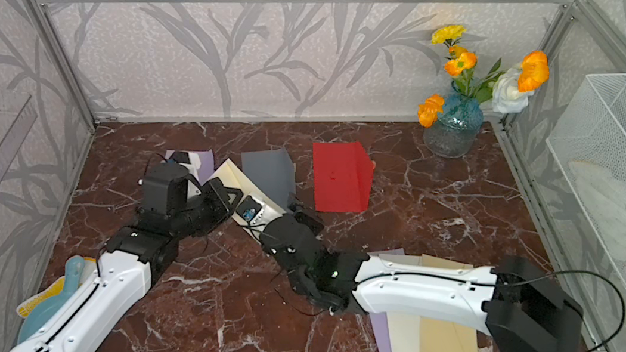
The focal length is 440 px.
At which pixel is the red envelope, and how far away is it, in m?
(343, 172), 1.123 m
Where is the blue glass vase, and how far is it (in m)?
(455, 131), 1.075 m
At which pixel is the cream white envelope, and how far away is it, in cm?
(403, 326), 86.5 cm
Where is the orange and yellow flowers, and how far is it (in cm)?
(509, 90), 82.9 cm
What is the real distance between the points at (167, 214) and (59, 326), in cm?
20.2
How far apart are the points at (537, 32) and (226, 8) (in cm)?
74.9
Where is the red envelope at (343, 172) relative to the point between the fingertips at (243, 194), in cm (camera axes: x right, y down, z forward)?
23.1, -3.2, 29.9
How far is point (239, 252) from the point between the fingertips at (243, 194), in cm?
21.0
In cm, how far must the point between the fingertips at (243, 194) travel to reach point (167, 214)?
21.9
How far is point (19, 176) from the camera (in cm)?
96.5
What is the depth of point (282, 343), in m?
0.851
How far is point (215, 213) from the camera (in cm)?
73.2
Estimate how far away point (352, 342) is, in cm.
85.4
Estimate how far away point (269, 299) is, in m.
0.908
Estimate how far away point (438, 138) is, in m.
1.122
